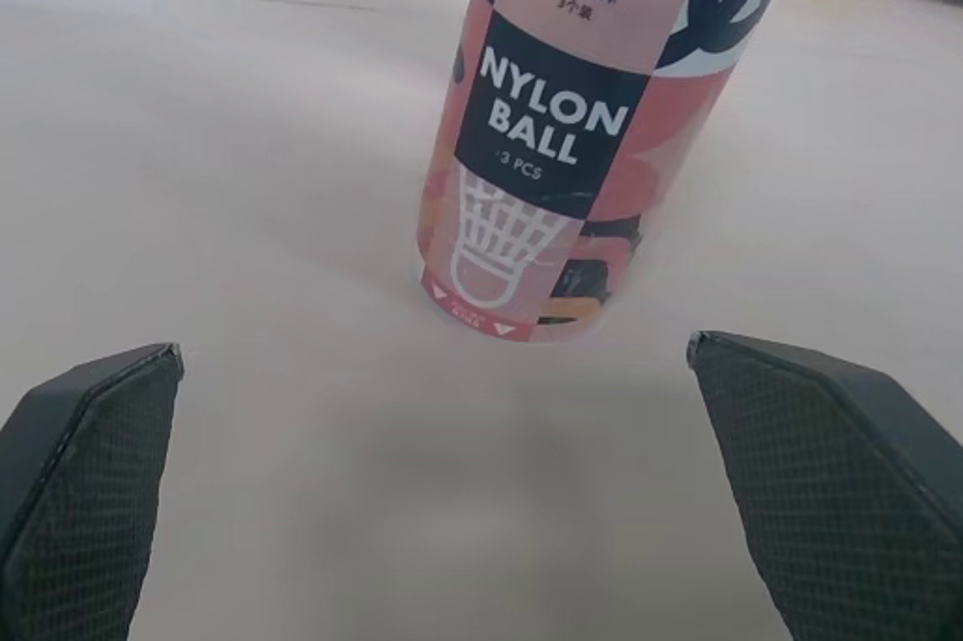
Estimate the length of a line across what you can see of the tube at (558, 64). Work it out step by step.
Physical size: about 5.8 cm
Opposite edges: (466, 15), (693, 135)
Size in the image = sqrt((693 - 466)^2 + (135 - 15)^2) = 257 px
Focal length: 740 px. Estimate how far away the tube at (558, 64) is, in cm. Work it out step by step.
Depth = focal length * physical size / size in the image = 740 * 5.8 / 257 = 16.7 cm
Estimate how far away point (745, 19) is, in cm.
14.8
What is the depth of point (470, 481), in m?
0.17
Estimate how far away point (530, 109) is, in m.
0.16
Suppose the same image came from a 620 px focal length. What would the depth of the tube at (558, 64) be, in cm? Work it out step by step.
Depth = focal length * physical size / size in the image = 620 * 5.8 / 257 = 14.0 cm
